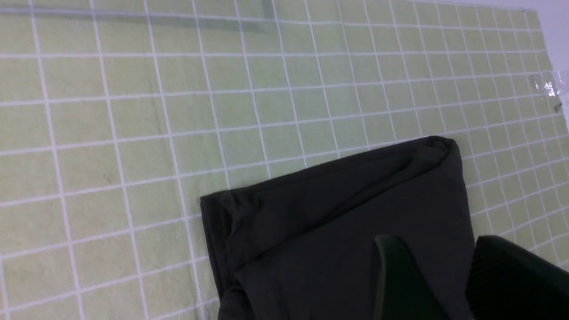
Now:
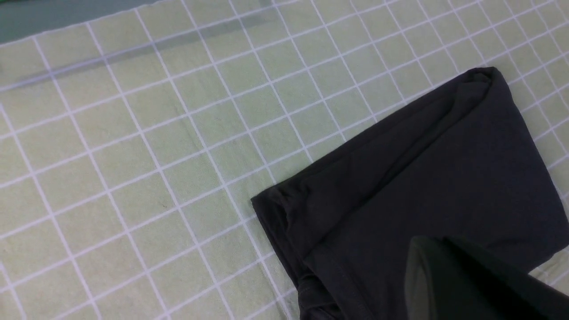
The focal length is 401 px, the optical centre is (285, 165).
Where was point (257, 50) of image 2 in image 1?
[248, 56]
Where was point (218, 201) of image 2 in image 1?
[167, 190]
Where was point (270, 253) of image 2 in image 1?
[204, 257]
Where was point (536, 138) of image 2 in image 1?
[472, 214]
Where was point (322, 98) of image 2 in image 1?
[296, 121]
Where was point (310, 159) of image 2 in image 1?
[269, 174]
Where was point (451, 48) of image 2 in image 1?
[421, 112]
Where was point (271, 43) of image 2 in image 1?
[262, 54]
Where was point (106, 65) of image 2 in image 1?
[93, 20]
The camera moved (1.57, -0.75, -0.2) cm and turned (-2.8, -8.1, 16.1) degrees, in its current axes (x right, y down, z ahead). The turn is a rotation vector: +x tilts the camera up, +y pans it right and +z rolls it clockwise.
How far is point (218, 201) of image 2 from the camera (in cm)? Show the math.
Match in image 1: (167, 190)
Lens distortion: small
Corrected for the turn = (167, 190) rotated by (2.8, 8.1, -16.1) degrees = (234, 193)
Parallax in x = 234 - 218 = 16 px
Pixels from centre = 234 - 285 = -51 px
Depth = (focal length * move right - pixels from centre * move ahead) / parallax = (401 * 1.57 - (-51) * (-0.2)) / 16 = (629.57 - 10.2) / 16 = 619.37 / 16 = 38.7 cm
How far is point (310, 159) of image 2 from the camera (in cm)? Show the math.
Match in image 1: (269, 174)
Lens distortion: small
Corrected for the turn = (269, 174) rotated by (2.8, 8.1, -16.1) degrees = (325, 151)
Parallax in x = 325 - 310 = 15 px
Pixels from centre = 325 - 285 = 40 px
Depth = (focal length * move right - pixels from centre * move ahead) / parallax = (401 * 1.57 - 40 * (-0.2)) / 15 = (629.57 - (-8)) / 15 = 637.57 / 15 = 42.5 cm
